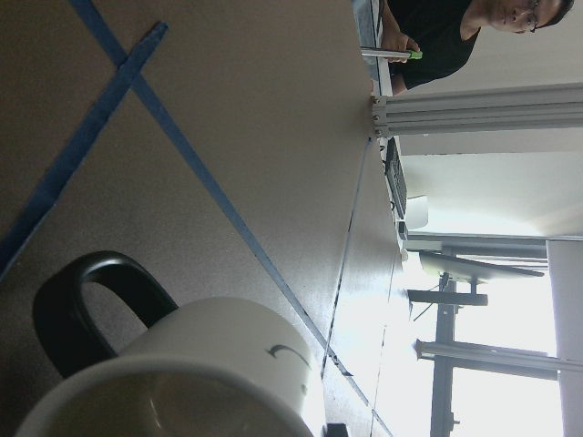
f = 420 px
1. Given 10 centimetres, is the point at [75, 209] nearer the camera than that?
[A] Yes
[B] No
[B] No
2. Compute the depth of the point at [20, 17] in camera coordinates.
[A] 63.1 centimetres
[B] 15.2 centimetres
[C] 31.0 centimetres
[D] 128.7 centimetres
[B] 15.2 centimetres
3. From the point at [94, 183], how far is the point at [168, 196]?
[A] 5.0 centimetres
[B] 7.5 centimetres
[A] 5.0 centimetres
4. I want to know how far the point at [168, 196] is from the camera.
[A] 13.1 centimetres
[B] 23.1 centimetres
[B] 23.1 centimetres
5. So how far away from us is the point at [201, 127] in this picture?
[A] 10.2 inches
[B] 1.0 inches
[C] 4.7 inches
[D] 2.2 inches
[A] 10.2 inches
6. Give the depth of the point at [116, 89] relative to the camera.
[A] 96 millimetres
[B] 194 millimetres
[B] 194 millimetres
